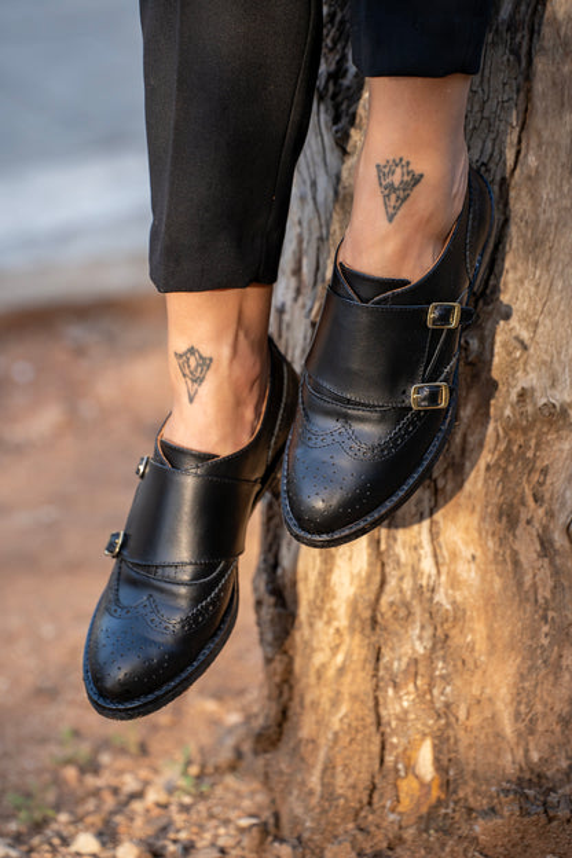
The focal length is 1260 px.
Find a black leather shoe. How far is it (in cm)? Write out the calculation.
Location: (180, 565)
Endpoints: (109, 717), (282, 356)
Size in pixels = √((282 − 109)² + (717 − 356)²) = 400 px
True size ≈ 23.2 cm
Depth = focal length × true size / size in pixels = 1260 × 23.2 / 400 = 73.1 cm
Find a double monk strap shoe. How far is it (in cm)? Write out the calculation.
Location: (381, 387)
Endpoints: (307, 543), (477, 175)
Size in pixels = √((477 − 307)² + (543 − 175)²) = 405 px
True size ≈ 22.3 cm
Depth = focal length × true size / size in pixels = 1260 × 22.3 / 405 = 69.4 cm
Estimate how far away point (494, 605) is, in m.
0.801
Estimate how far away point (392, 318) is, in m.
0.684
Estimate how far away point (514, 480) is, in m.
0.775
